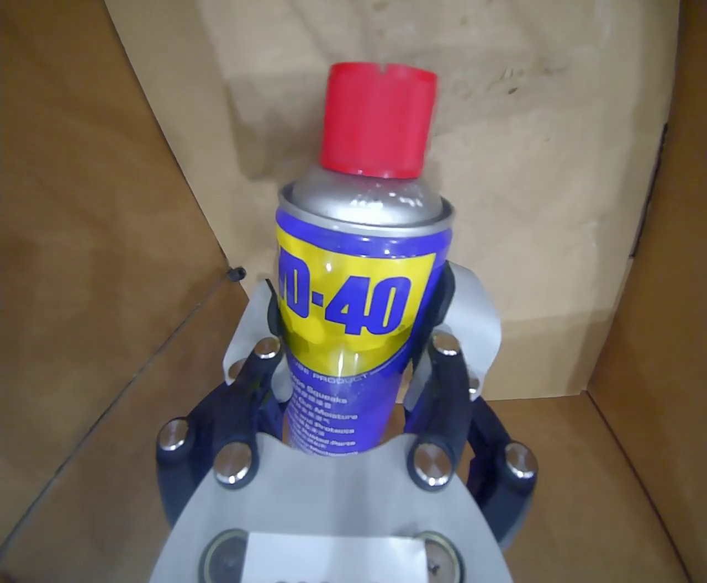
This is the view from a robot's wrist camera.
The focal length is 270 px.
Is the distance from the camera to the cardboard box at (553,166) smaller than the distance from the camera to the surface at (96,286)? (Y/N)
N
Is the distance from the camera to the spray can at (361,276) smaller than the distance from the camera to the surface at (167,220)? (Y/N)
Y
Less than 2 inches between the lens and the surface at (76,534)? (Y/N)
N
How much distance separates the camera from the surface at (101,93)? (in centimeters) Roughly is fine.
It's roughly 9 centimeters from the lens.
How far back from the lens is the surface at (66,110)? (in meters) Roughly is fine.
Close to 0.08 meters.
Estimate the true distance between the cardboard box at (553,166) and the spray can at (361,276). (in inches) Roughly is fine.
roughly 4 inches
